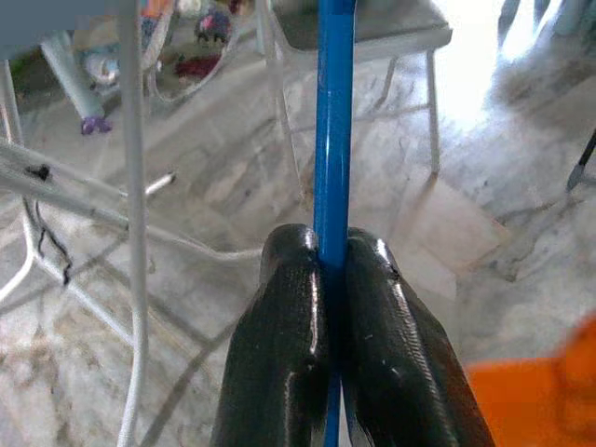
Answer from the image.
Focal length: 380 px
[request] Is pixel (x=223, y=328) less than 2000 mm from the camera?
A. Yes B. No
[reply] A
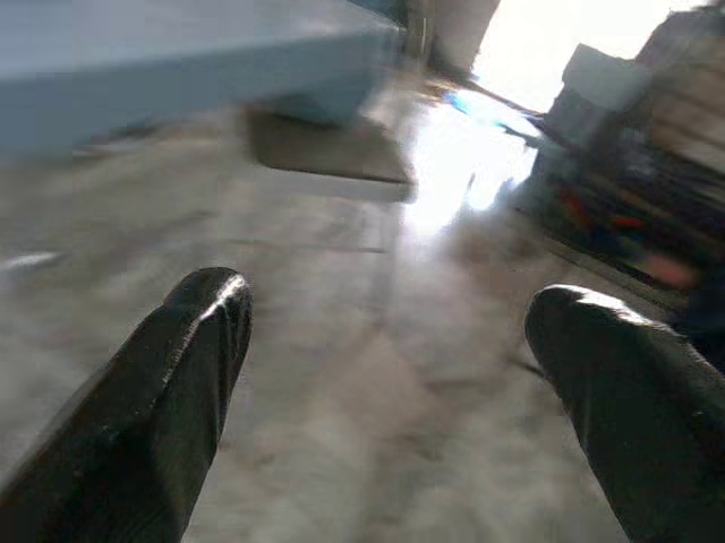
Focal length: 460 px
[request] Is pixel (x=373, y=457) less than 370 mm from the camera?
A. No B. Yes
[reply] A
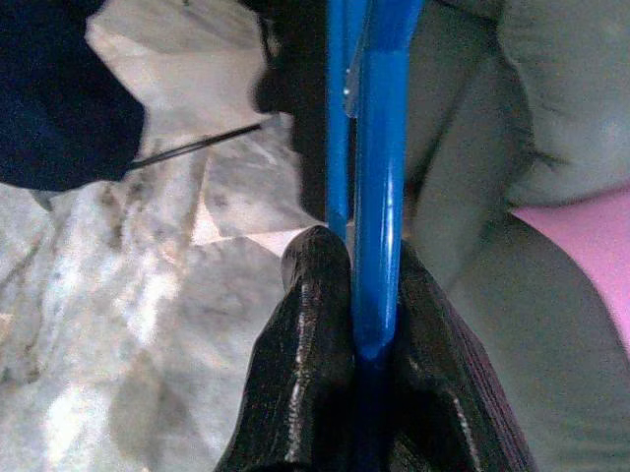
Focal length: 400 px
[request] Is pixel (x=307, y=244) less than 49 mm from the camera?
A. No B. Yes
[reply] A
